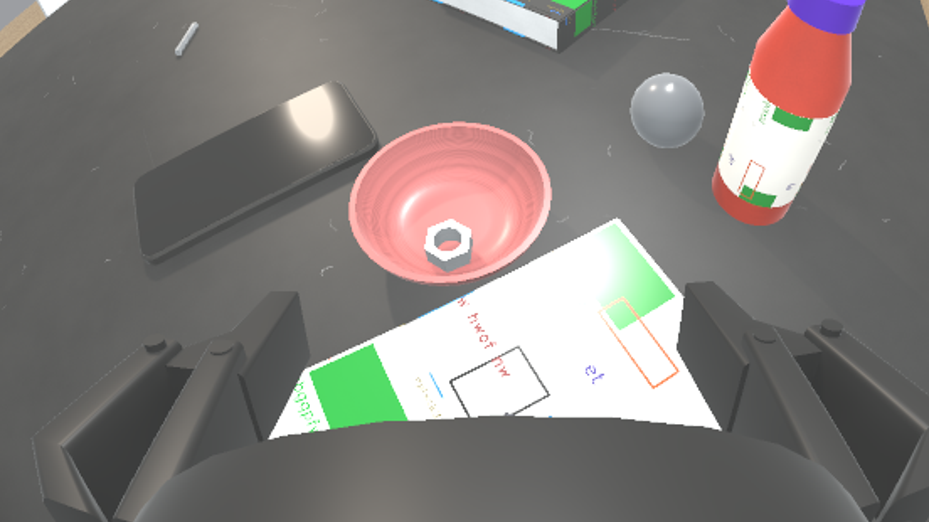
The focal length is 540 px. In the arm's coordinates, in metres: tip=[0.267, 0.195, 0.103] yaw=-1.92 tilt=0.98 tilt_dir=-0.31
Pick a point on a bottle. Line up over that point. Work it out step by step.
Bottle: pixel (790, 96)
Where the gripper would land if lowered vertically: (505, 411)
Gap right in the picture ≈ 0.117 m
Gap up in the picture ≈ 0.096 m
Picture right, in the arm's axes = (cos(yaw), sin(yaw)) = (cos(-1.92), sin(-1.92)) = (-0.342, -0.940)
Picture up, in the arm's axes = (-sin(yaw), cos(yaw)) = (0.940, -0.342)
Move = gap right * picture right + gap up * picture up = 0.117 * (-0.342, -0.940) + 0.096 * (0.940, -0.342) = (0.050, -0.143) m
Goal = tip + move = (0.267, 0.195) + (0.050, -0.143) = (0.317, 0.052) m
Distance to move = sqrt(0.050^2 + (-0.143)^2) = 0.151 m
Lined up already (within 0.02 m)? 0.151 >= 0.02, so no
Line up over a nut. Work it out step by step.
Nut: pixel (443, 236)
Where the gripper would land if lowered vertically: (505, 411)
Gap right in the picture ≈ -0.027 m
Gap up in the picture ≈ 0.088 m
Picture right, in the arm's axes = (cos(yaw), sin(yaw)) = (cos(-1.92), sin(-1.92)) = (-0.342, -0.940)
Picture up, in the arm's axes = (-sin(yaw), cos(yaw)) = (0.940, -0.342)
Move = gap right * picture right + gap up * picture up = -0.027 * (-0.342, -0.940) + 0.088 * (0.940, -0.342) = (0.092, -0.005) m
Goal = tip + move = (0.267, 0.195) + (0.092, -0.005) = (0.359, 0.190) m
Distance to move = sqrt(0.092^2 + (-0.005)^2) = 0.092 m
Lined up already (within 0.02 m)? 0.092 >= 0.02, so no
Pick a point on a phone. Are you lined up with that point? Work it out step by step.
Phone: pixel (249, 169)
Where the gripper would land if lowered vertically: (505, 411)
Gap right in the picture ≈ -0.141 m
Gap up in the picture ≈ 0.141 m
Picture right, in the arm's axes = (cos(yaw), sin(yaw)) = (cos(-1.92), sin(-1.92)) = (-0.342, -0.940)
Picture up, in the arm's axes = (-sin(yaw), cos(yaw)) = (0.940, -0.342)
Move = gap right * picture right + gap up * picture up = -0.141 * (-0.342, -0.940) + 0.141 * (0.940, -0.342) = (0.181, 0.084) m
Goal = tip + move = (0.267, 0.195) + (0.181, 0.084) = (0.448, 0.279) m
Distance to move = sqrt(0.181^2 + 0.084^2) = 0.200 m
Lined up (within 0.02 m)? 0.200 >= 0.02, so no
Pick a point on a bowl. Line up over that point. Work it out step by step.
Bowl: pixel (445, 187)
Where the gripper would land if lowered vertically: (505, 411)
Gap right in the picture ≈ -0.029 m
Gap up in the picture ≈ 0.124 m
Picture right, in the arm's axes = (cos(yaw), sin(yaw)) = (cos(-1.92), sin(-1.92)) = (-0.342, -0.940)
Picture up, in the arm's axes = (-sin(yaw), cos(yaw)) = (0.940, -0.342)
Move = gap right * picture right + gap up * picture up = -0.029 * (-0.342, -0.940) + 0.124 * (0.940, -0.342) = (0.126, -0.015) m
Goal = tip + move = (0.267, 0.195) + (0.126, -0.015) = (0.393, 0.180) m
Distance to move = sqrt(0.126^2 + (-0.015)^2) = 0.127 m
Lined up already (within 0.02 m)? 0.127 >= 0.02, so no
